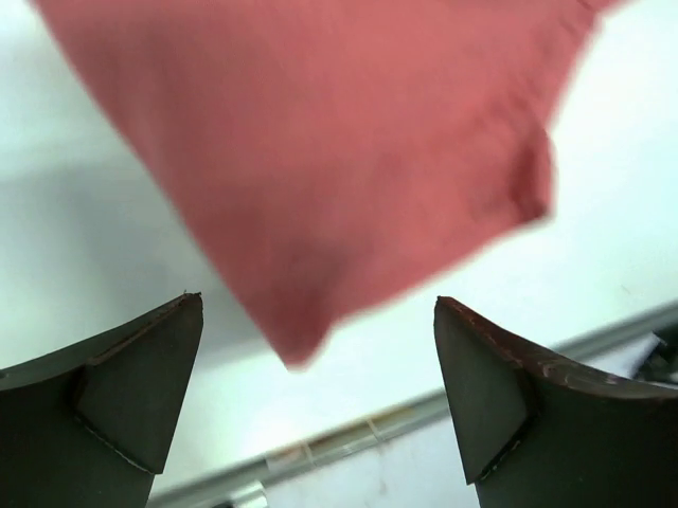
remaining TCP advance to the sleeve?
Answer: Around 6.4 cm
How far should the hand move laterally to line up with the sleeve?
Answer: 0.9 cm right
